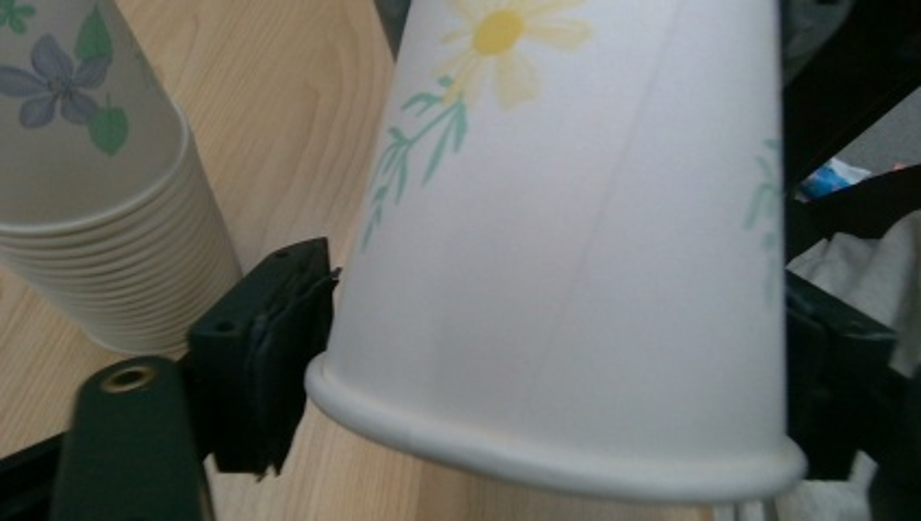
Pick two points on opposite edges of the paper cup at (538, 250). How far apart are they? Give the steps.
Real size ~ 5.6 cm
Endpoints: (355, 250), (778, 250)
Apparent size = 778 - 355 = 423 px
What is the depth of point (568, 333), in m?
0.06
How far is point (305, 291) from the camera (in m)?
0.08
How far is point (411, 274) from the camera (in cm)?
7.1
